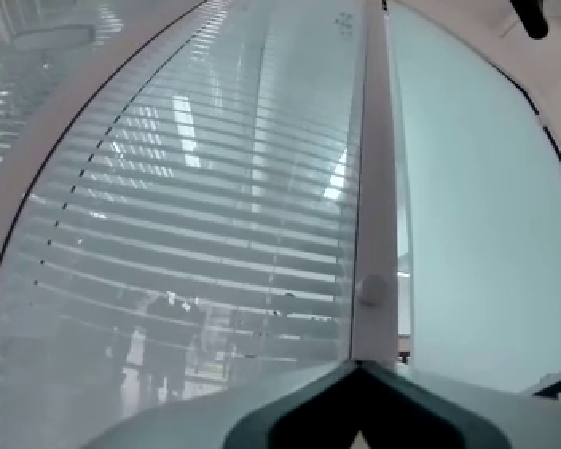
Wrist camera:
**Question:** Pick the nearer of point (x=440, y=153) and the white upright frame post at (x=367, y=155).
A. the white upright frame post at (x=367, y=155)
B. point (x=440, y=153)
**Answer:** A

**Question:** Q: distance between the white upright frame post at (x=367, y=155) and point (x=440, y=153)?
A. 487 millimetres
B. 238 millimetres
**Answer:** B

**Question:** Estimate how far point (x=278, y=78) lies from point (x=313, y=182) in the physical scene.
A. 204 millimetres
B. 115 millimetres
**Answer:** A

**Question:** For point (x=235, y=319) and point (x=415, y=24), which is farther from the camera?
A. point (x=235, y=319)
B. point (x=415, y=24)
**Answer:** B

